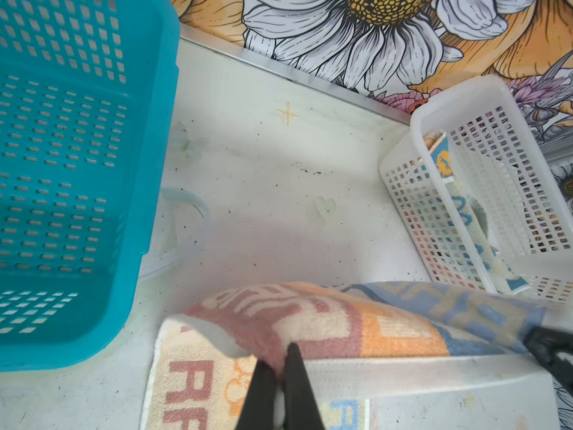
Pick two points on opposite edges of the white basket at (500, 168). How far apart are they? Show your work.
True size ≈ 25.2 cm
Opposite edges: (420, 254), (557, 187)
Apparent size = sqrt((557 - 420)^2 + (254 - 187)^2) = 153 px
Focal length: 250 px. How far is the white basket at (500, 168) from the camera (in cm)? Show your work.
Depth = focal length * true size / apparent size = 250 * 25.2 / 153 = 41.2 cm
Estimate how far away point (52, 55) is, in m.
0.240
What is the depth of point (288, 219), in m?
0.330
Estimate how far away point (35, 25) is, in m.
0.218
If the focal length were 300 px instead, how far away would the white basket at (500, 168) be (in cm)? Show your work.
Depth = focal length * true size / apparent size = 300 * 25.2 / 153 = 49.4 cm
